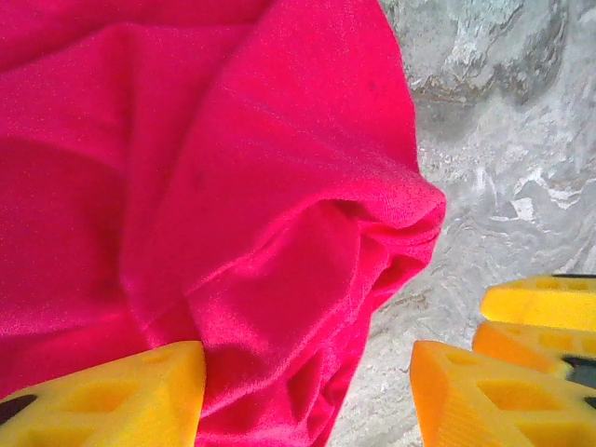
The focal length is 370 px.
Measured at the fingertips, my distance to the t-shirt at (233, 214) is 48 mm.
